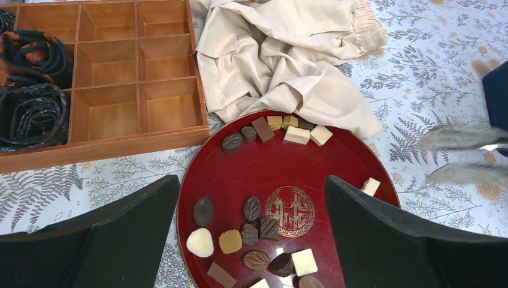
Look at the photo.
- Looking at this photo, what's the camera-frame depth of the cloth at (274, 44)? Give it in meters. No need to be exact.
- ~0.42 m
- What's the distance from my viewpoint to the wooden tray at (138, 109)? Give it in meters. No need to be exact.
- ~0.35 m
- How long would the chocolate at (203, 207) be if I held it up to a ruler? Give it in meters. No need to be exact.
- ~0.03 m
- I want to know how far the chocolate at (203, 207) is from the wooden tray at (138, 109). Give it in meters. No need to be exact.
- ~0.16 m
